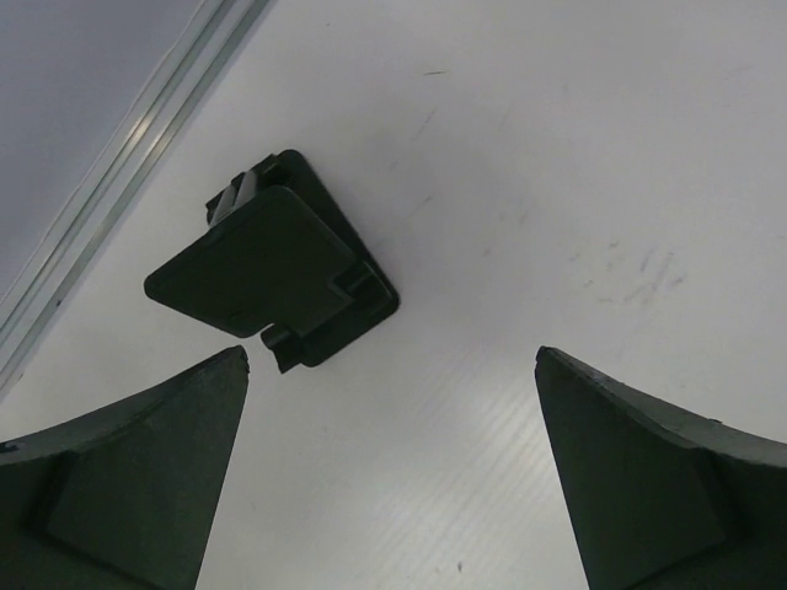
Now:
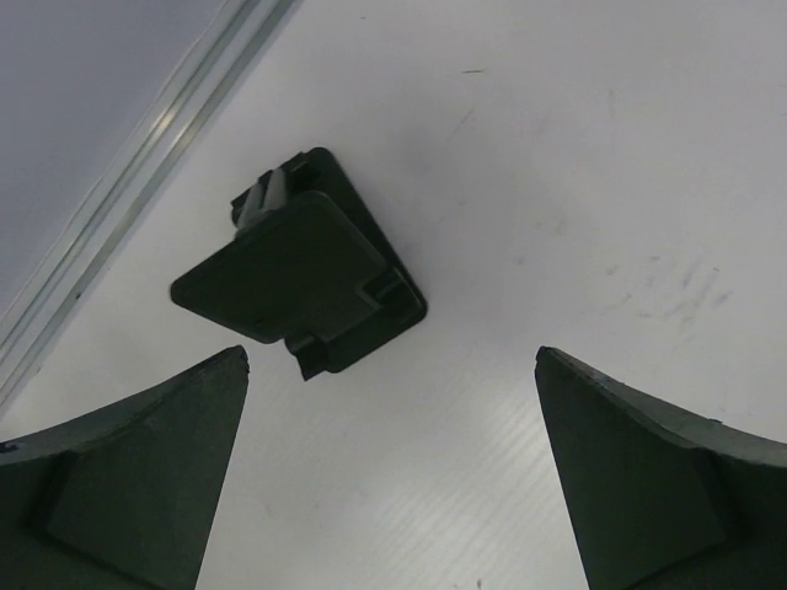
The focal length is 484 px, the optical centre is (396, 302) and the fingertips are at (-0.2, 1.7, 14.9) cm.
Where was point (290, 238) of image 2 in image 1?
[258, 233]
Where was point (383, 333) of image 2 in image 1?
[356, 326]
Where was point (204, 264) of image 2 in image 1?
[176, 259]
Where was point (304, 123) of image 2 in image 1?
[275, 125]
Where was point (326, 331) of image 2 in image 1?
[301, 325]
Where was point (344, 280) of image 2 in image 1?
[315, 274]
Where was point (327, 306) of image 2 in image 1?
[300, 300]
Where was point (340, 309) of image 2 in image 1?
[312, 302]
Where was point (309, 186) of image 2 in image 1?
[281, 186]
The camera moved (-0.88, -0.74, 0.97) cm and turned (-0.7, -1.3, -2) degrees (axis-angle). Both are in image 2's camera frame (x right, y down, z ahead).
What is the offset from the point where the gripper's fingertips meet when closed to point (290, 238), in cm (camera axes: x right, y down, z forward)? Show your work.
Same point in image 1: (258, 233)
Lens distortion: small
Corrected for the turn = (258, 233) rotated by (0.7, 1.3, 2) degrees = (272, 223)
Parallax in x = 272 - 290 = -18 px
Pixels from centre = 272 - 396 = -124 px
Depth = (focal length * move right - pixels from centre * move ahead) / parallax = (484 * (-0.88) - (-124) * 0.97) / (-18) = (-425.92 - (-120.28)) / (-18) = -305.64 / (-18) = 17.0 cm
Right of the camera = (x - centre x) * depth / focal length = (290 - 396) * 17.0 / 484 = -3.7 cm
Down from the camera = (y - centre y) * depth / focal length = (238 - 302) * 17.0 / 484 = -2.2 cm
From the fingertips = (right, down, depth) - fingertips = (-3.7, -2.2, 17.0) - (-0.2, 1.7, 14.9) = (-3.5, -3.9, 2.1) cm
If I closed now, would that point be between the fingertips? no
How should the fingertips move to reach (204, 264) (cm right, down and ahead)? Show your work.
Same point in image 1: (176, 259)
Lens distortion: small
Corrected for the turn = (176, 259) rotated by (0.7, 1.3, 2) degrees = (191, 246)
Parallax in y = 246 - 264 = -18 px
Pixels from centre = 246 - 302 = -56 px
Depth = (focal length * move down - pixels from centre * move ahead) / parallax = (484 * (-0.74) - (-56) * 0.97) / (-18) = (-358.16 - (-54.32)) / (-18) = -303.84 / (-18) = 16.9 cm
Right of the camera = (x - centre x) * depth / focal length = (204 - 396) * 16.9 / 484 = -6.7 cm
Down from the camera = (y - centre y) * depth / focal length = (264 - 302) * 16.9 / 484 = -1.3 cm
From the fingertips = (right, down, depth) - fingertips = (-6.7, -1.3, 16.9) - (-0.2, 1.7, 14.9) = (-6.5, -3.0, 2.0) cm
If I closed now, would that point be between the fingertips? no
